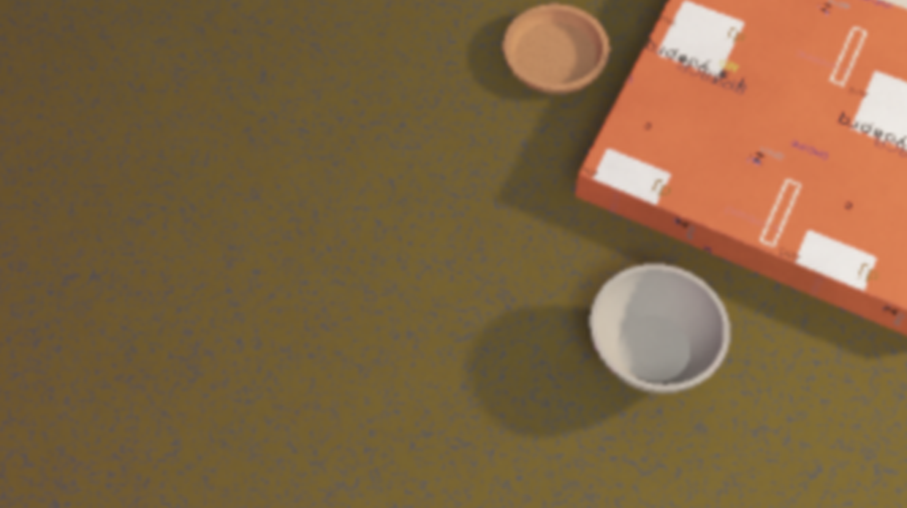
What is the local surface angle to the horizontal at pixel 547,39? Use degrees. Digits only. 1
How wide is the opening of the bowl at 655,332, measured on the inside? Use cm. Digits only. 7.8
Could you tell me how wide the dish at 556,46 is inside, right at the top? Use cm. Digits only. 6.6
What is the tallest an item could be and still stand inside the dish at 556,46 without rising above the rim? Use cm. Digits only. 1.1
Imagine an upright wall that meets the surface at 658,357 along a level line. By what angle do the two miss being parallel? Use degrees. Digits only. 90
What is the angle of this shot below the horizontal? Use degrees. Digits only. 62
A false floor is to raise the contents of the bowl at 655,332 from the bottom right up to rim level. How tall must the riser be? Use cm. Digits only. 3.2
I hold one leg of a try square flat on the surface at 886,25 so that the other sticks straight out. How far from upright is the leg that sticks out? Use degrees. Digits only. 0
